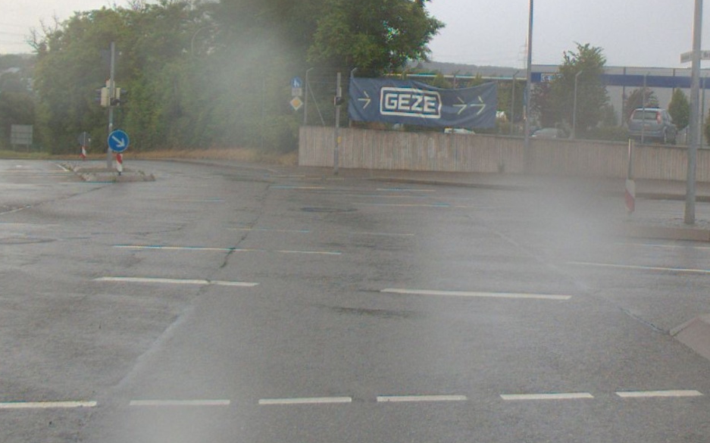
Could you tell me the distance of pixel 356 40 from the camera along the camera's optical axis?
48.0 metres

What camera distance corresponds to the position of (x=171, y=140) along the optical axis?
254 feet

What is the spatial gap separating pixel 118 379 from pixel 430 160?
1391 inches

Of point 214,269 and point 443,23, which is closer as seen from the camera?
point 214,269

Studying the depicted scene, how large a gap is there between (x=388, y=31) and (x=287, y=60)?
4561 millimetres

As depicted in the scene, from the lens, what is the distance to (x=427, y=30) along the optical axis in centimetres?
4866

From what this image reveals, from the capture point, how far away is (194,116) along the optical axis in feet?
243

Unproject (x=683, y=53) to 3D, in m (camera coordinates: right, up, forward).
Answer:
(5.57, 2.71, 20.34)

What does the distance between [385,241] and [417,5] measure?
33.0 m

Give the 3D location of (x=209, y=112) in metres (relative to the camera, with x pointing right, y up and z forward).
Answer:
(-8.33, 5.98, 70.54)

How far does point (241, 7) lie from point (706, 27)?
129 ft

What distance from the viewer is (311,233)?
17924 mm

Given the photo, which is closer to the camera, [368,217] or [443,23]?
[368,217]

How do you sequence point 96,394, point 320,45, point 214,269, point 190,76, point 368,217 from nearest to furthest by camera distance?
point 96,394 < point 214,269 < point 368,217 < point 320,45 < point 190,76

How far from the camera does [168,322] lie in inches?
384

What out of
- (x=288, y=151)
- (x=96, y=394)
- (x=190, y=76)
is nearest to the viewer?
(x=96, y=394)

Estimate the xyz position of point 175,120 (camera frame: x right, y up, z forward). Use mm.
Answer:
(-11644, 6263, 79968)

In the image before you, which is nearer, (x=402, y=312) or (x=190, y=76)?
(x=402, y=312)

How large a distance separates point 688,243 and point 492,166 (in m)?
23.3

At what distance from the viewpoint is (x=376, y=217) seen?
21572 mm

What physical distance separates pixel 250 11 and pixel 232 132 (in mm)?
6781

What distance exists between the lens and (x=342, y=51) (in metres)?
51.8

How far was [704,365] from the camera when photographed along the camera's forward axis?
309 inches
